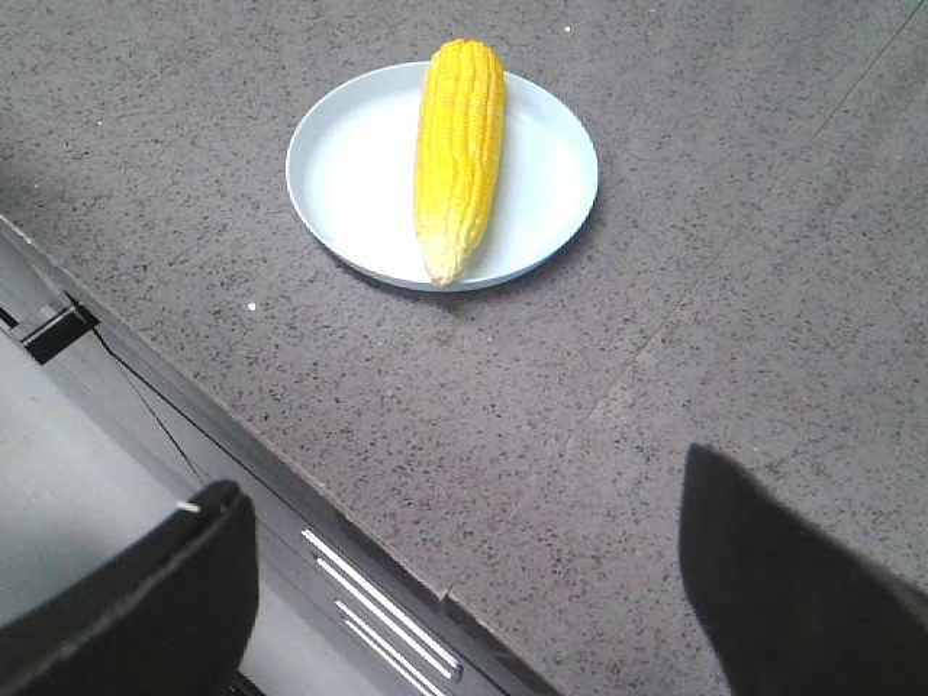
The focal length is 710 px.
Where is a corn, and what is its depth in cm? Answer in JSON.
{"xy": [460, 151], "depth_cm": 38.7}
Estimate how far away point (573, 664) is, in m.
0.294
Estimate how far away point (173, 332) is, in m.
0.373
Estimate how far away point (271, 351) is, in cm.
36.9
